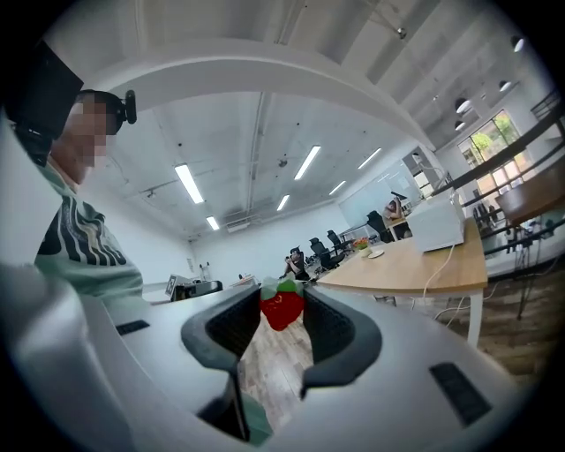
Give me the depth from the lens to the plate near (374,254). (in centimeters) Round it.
110 centimeters.
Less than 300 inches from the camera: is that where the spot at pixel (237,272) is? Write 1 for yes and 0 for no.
1
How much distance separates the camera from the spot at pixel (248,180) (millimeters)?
3702 millimeters.
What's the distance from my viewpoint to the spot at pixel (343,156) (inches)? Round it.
202 inches.
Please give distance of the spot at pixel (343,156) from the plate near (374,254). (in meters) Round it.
5.41 meters.
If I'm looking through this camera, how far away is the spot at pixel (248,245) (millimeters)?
5781 millimeters.
